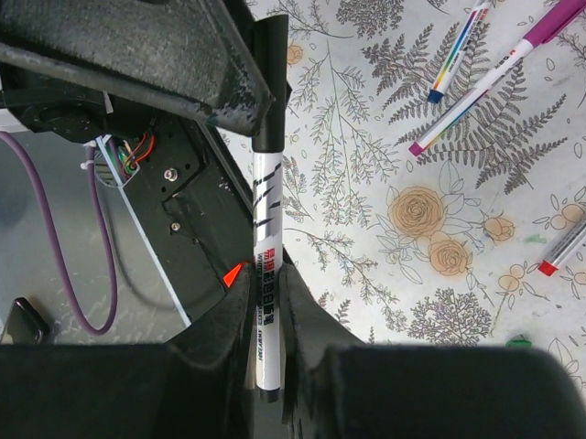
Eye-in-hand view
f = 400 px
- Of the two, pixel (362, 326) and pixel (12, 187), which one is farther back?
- pixel (12, 187)
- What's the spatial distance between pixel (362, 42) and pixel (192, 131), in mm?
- 182 millimetres
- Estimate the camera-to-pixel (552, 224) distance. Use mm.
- 274 millimetres
